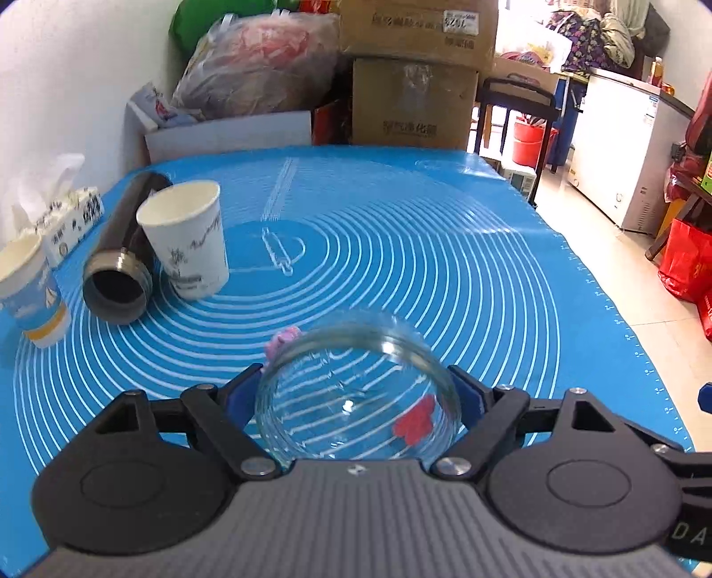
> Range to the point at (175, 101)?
Around 563 millimeters.
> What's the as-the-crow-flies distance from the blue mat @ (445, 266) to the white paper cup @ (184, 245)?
Around 221 millimeters.
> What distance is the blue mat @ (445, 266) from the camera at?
Around 296 millimeters.
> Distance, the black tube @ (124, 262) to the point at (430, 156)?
Around 510 millimeters.
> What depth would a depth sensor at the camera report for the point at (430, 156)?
Around 551 millimeters.
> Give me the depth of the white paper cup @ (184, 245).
Around 218 millimeters.
